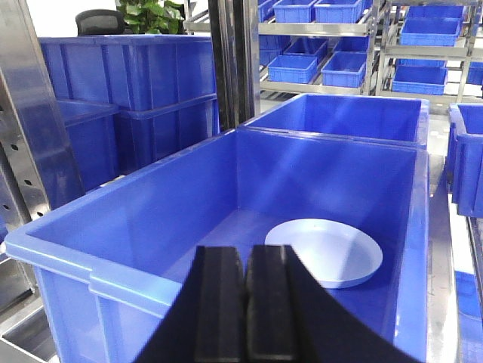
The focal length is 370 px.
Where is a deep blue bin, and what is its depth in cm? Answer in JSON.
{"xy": [133, 72], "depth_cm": 77.0}
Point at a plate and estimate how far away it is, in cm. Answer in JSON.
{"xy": [341, 256], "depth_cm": 56.9}
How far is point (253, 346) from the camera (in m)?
0.075
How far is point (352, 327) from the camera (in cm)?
7.4
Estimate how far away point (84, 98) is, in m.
0.847
